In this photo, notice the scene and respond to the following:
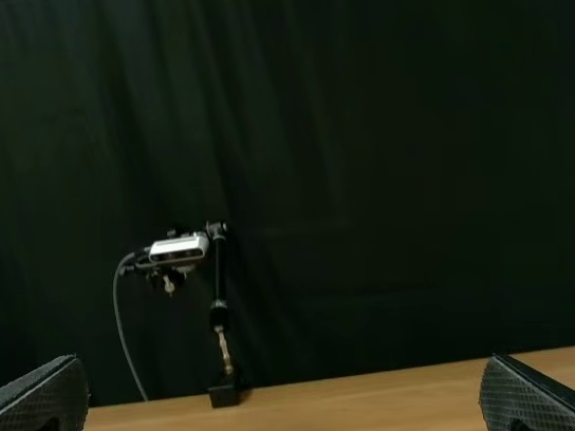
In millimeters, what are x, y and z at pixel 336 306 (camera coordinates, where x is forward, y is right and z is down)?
(751, 90, 168)

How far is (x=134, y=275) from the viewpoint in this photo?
0.78 meters

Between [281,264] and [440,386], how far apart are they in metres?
0.33

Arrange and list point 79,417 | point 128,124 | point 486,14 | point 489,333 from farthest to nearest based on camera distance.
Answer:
point 128,124
point 489,333
point 486,14
point 79,417

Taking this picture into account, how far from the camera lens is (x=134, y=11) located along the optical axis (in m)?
0.74

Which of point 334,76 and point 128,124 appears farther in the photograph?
point 128,124

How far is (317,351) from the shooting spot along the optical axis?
0.77 metres

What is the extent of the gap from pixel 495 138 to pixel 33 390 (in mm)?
742

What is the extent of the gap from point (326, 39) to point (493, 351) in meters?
0.62

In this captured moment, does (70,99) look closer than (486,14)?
No

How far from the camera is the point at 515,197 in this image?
688mm

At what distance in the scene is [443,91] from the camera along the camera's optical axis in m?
0.69

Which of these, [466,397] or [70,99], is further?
[70,99]

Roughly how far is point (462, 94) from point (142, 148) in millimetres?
571

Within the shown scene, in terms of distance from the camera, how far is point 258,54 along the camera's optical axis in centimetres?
72.2

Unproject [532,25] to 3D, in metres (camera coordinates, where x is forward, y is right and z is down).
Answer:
(0.660, 0.388, -0.301)

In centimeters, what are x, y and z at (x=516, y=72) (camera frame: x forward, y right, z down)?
(67.0, 36.9, -23.1)

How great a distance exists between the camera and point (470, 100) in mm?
684

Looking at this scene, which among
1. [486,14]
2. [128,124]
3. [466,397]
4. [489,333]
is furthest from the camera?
[128,124]

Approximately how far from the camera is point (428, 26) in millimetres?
681

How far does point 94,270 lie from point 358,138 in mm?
566

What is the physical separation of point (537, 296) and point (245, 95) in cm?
61.3

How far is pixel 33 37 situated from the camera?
764 mm
